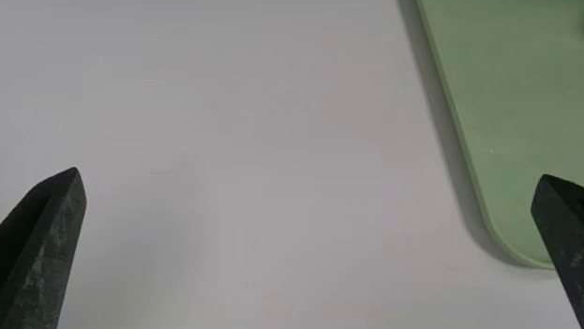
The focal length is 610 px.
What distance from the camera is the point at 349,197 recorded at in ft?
1.022

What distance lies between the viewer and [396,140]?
32.3 cm

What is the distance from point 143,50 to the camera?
0.331 m

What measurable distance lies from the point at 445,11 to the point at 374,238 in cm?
13.4

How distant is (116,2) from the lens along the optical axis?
339 mm

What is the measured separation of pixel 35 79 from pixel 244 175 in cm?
12.6

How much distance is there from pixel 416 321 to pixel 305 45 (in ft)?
0.517

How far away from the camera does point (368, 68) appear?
33.4 centimetres

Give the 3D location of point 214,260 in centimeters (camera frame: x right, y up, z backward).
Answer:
(-3.9, -4.8, -29.8)

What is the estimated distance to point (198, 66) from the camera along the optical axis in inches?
12.99

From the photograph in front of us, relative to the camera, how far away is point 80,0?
1.111 ft

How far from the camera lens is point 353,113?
326 mm

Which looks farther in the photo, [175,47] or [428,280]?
[175,47]

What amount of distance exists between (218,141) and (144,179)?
43 millimetres

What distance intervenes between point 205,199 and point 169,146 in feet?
0.113

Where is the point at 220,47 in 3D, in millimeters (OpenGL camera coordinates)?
(-39, 63, -334)

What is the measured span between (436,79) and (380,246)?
98 millimetres

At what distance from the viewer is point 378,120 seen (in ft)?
1.068

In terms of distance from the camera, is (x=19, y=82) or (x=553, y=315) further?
(x=19, y=82)

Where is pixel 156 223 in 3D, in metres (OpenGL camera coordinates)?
(-0.069, -0.030, -0.302)
